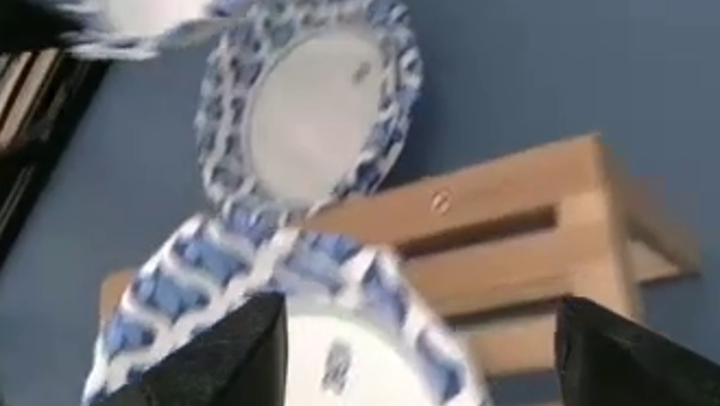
Query: Order the spot at pixel (92, 125) and the spot at pixel (175, 197) by distance to the camera: which is closest?
Result: spot at pixel (175, 197)
Query: The spot at pixel (485, 140) and the spot at pixel (101, 66): which one is nearer to the camera?
Result: spot at pixel (485, 140)
Query: State how much farther from the camera the spot at pixel (49, 265) is than the spot at pixel (526, 97). I need it in millimetres. Roughly is fine. Digits only.
Result: 258
Query: Could you estimate how far the spot at pixel (433, 367) is from the camera, in millimetres? Roughly is fine. Digits only.
Result: 193
